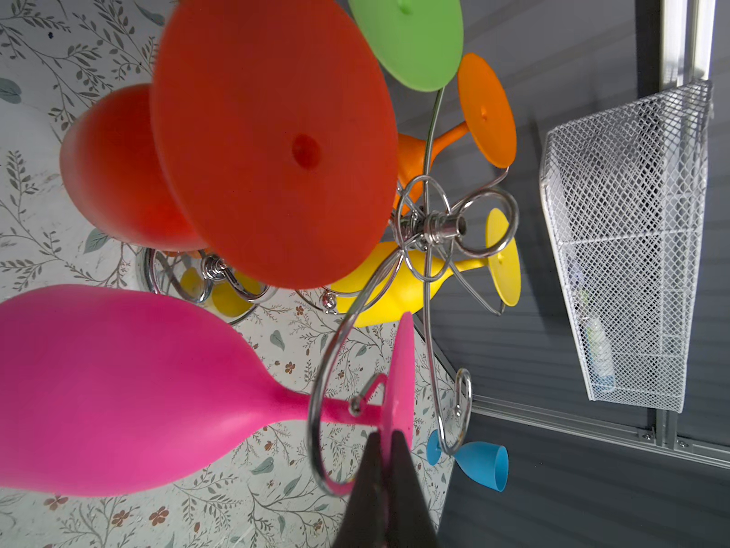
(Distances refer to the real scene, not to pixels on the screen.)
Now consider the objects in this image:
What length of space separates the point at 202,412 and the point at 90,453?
0.116 ft

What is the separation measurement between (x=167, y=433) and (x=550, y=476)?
3.078 feet

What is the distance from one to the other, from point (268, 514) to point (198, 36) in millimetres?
522

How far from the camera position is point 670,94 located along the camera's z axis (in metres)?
0.244

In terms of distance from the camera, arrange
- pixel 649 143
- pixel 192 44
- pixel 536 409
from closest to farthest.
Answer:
1. pixel 192 44
2. pixel 649 143
3. pixel 536 409

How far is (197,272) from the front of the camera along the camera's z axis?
367 millimetres

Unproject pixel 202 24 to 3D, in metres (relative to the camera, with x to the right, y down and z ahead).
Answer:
(-0.035, -0.050, 0.068)

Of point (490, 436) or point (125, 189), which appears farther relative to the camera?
point (490, 436)

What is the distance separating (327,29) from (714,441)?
3.211 ft

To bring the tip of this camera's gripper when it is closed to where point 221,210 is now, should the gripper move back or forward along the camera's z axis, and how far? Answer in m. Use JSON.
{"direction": "back", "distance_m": 0.020}

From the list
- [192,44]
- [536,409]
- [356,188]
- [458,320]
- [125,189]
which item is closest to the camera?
[192,44]

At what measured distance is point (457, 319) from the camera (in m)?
0.706

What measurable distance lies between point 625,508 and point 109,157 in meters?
0.997

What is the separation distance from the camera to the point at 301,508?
473 mm

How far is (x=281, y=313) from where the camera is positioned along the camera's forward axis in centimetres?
46.8

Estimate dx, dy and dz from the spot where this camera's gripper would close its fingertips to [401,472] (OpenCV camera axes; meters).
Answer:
(0.004, -0.006, -0.019)

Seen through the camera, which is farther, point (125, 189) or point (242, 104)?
point (125, 189)

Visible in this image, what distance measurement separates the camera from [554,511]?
703 mm

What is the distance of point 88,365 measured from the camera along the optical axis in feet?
0.366

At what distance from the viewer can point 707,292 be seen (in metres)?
0.383

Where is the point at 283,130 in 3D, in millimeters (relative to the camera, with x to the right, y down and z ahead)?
(-21, -36, 83)

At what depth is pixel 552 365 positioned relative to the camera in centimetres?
66.2

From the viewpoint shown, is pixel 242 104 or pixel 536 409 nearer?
pixel 242 104

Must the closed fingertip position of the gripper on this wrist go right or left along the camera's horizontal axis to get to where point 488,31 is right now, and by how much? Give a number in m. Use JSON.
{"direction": "right", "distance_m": 0.122}

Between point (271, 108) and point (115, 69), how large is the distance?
1.268ft

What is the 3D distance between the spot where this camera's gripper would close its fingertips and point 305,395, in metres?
0.043

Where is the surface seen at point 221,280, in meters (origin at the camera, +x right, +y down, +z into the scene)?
(-0.173, 0.008, 0.386)
